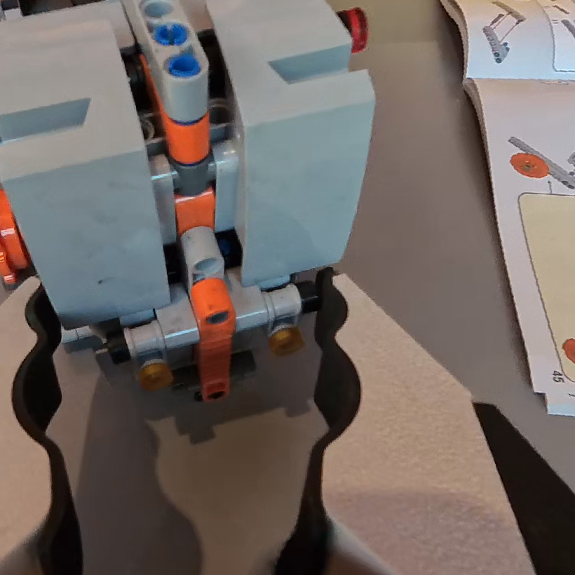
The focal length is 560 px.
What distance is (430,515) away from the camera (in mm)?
75

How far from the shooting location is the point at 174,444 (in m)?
0.174

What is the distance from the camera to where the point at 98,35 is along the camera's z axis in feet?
0.345

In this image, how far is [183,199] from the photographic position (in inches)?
4.41

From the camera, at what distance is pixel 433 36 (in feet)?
1.133

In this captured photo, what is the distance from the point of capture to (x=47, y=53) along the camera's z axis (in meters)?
0.100

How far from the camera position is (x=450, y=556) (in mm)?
70

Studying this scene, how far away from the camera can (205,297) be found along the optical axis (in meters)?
0.118

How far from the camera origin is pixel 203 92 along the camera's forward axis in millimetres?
96

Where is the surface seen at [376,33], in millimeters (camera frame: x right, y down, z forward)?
(44, -144, 346)
